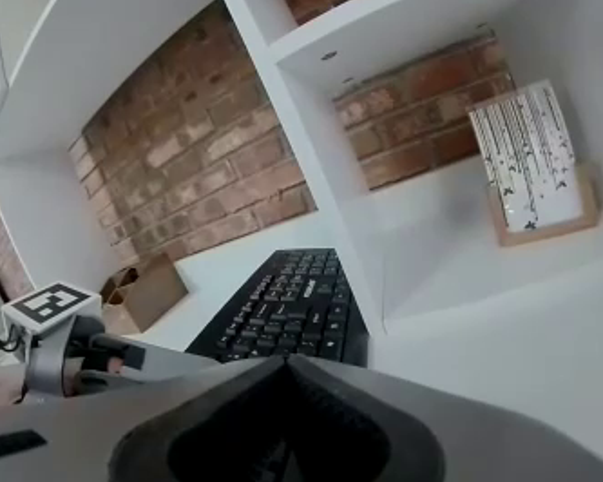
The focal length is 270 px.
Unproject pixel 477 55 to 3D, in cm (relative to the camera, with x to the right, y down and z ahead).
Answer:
(30.4, -30.9, 36.3)

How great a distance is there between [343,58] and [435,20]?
10.1 cm

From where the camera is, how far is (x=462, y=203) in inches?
15.60

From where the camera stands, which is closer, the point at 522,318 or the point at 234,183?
the point at 522,318

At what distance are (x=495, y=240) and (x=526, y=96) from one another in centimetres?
15.8

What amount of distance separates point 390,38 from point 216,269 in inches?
20.49

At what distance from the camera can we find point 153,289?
546 millimetres

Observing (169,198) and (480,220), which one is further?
(169,198)

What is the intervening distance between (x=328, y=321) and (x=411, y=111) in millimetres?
389

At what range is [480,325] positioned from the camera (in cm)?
20.2

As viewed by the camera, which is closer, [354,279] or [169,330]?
[354,279]

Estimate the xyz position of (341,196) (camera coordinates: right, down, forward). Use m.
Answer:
(0.035, -0.038, 0.233)

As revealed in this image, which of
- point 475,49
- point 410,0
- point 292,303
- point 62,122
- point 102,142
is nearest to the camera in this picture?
point 410,0

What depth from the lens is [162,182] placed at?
64.3 centimetres

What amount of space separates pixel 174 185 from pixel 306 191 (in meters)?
0.344

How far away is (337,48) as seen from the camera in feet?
0.649

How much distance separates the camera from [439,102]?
41.3 cm

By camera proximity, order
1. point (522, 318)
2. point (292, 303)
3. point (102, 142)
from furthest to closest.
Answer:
point (102, 142), point (292, 303), point (522, 318)

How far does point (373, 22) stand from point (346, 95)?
0.993 feet

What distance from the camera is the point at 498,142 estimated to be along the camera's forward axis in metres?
0.234

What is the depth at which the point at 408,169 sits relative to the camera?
0.474 metres

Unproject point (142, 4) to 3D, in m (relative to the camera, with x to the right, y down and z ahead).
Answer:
(-0.247, -0.369, 0.299)

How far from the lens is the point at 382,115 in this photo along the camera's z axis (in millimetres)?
450
